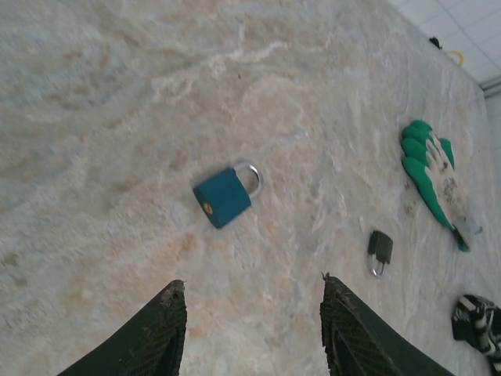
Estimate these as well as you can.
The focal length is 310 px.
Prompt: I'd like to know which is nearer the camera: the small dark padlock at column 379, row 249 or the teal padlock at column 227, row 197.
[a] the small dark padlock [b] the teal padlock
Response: [b] the teal padlock

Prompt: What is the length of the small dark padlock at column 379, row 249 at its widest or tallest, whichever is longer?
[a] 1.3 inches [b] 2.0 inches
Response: [b] 2.0 inches

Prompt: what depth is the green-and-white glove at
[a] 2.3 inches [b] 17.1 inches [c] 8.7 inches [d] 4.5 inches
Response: [b] 17.1 inches

